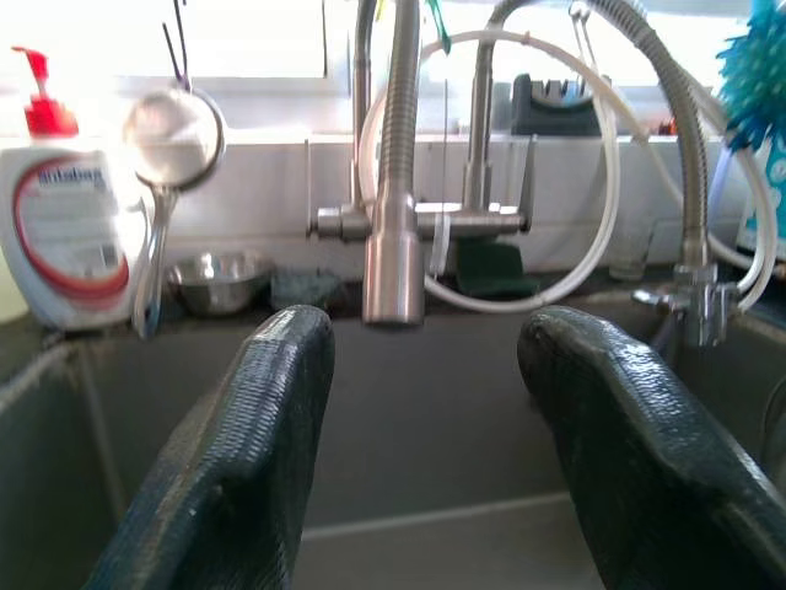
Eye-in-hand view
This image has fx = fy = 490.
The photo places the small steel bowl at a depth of 38.3 centimeters.
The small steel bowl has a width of 7.4 centimeters.
